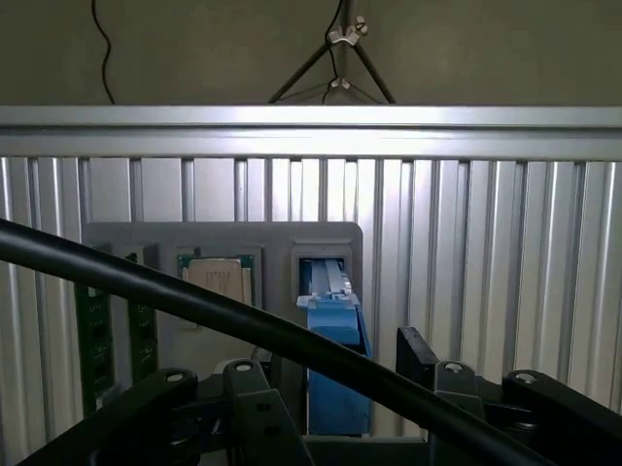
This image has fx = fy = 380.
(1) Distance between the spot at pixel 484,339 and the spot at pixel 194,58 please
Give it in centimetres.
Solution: That's roughly 110.8 centimetres.
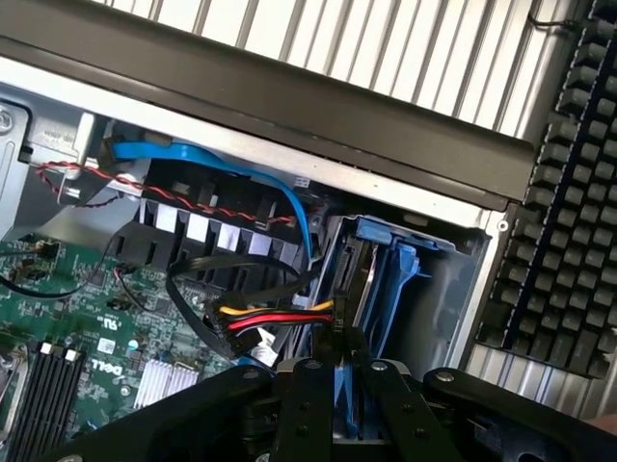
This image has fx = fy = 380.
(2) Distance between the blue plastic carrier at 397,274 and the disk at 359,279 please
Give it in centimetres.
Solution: That's roughly 3.5 centimetres.
